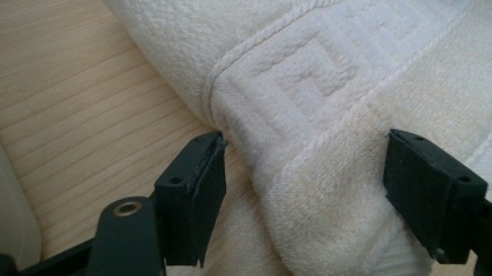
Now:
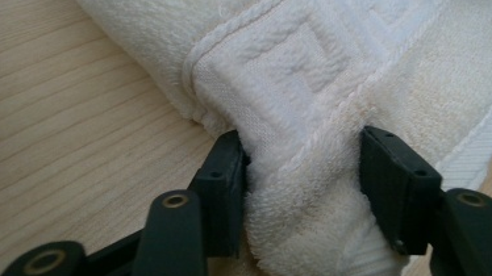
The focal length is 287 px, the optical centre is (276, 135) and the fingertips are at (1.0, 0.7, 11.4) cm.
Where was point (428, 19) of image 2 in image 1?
[439, 33]
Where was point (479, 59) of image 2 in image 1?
out of view
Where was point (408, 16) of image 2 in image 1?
[419, 31]
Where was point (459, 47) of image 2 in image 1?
[475, 57]
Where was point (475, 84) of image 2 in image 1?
[491, 91]
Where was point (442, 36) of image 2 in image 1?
[456, 47]
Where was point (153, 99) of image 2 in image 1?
[190, 112]
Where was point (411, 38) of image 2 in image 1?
[420, 51]
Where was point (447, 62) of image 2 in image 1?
[463, 70]
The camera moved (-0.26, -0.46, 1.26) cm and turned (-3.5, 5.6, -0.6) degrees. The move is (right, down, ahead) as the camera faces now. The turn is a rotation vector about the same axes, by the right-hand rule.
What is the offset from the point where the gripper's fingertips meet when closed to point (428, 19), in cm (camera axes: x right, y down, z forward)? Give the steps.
In image 1: (439, 33)
Lens distortion: small
With the camera's turn undone = (439, 33) rotated by (3.5, -5.6, 0.6) degrees = (408, 20)
Parallax in x = 408 - 428 = -20 px
Pixels from centre = 408 - 276 = 132 px
Depth = (focal length * move right - pixels from centre * move ahead) / parallax = (287 * (-0.26) - 132 * 1.26) / (-20) = (-74.62 - 166.32) / (-20) = -240.94 / (-20) = 12.0 cm
Right of the camera = (x - centre x) * depth / focal length = (428 - 276) * 12.0 / 287 = 6.4 cm
Down from the camera = (y - centre y) * depth / focal length = (19 - 135) * 12.0 / 287 = -4.9 cm
Offset = (right, down, depth) - fingertips = (6.4, -4.9, 12.0) - (1.0, 0.7, 11.4) = (5.4, -5.6, 0.6) cm
Is that point where the fingertips would close? no
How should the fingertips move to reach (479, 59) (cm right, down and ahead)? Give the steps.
In image 1: out of view, so can't triangulate
Estimated depth ~ 12.7 cm
Right of the camera = (x - centre x) * depth / focal length = (479 - 276) * 12.7 / 287 = 9.0 cm
Down from the camera = (y - centre y) * depth / focal length = (59 - 135) * 12.7 / 287 = -3.4 cm
Offset = (right, down, depth) - fingertips = (9.0, -3.4, 12.7) - (1.0, 0.7, 11.4) = (8.0, -4.1, 1.3) cm
Is that point where the fingertips would close? no
